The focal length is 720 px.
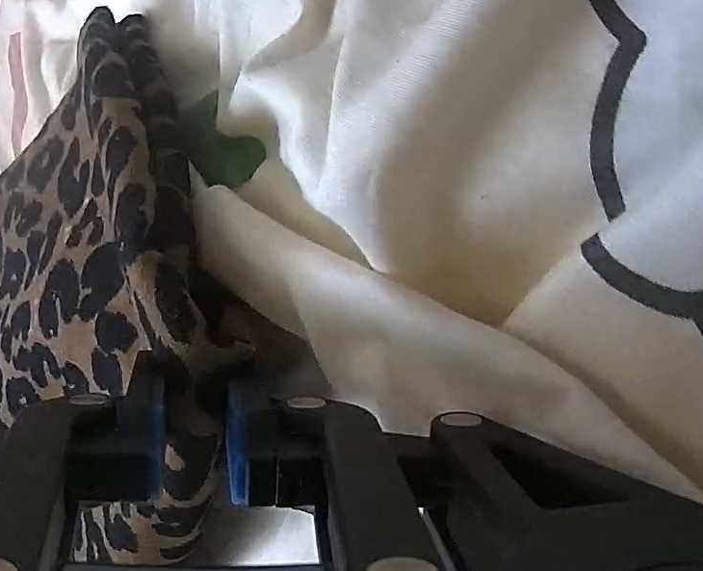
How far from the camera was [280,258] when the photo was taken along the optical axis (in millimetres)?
141

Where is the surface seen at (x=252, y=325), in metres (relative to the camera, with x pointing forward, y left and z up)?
(0.145, 0.020, -0.008)

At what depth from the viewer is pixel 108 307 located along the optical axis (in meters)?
0.151

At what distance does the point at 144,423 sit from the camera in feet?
0.320

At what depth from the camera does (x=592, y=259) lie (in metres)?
0.111

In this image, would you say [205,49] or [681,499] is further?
[205,49]

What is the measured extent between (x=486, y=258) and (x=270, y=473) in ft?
0.187

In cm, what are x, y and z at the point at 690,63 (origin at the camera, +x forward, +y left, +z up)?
(9.8, -5.4, 3.2)

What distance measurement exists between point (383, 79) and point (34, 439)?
8.5 cm

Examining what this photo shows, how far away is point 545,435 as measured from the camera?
11.1 centimetres

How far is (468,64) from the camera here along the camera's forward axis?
0.388 ft

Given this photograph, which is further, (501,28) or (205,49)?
(205,49)

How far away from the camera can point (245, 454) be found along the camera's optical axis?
0.317 feet

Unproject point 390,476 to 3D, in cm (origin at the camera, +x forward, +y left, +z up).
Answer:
(8.0, -0.5, -2.2)

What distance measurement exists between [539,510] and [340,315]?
0.069 metres

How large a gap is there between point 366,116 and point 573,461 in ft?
0.232

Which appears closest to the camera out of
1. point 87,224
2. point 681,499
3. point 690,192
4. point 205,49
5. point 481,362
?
point 681,499

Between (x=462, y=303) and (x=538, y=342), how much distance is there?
20 millimetres

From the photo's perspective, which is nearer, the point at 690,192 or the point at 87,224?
the point at 690,192

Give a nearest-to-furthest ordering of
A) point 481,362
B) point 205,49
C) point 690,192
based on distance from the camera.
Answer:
1. point 690,192
2. point 481,362
3. point 205,49

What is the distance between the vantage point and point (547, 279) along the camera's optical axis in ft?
0.387

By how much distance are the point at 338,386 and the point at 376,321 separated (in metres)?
0.015

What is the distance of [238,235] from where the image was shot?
0.477 feet
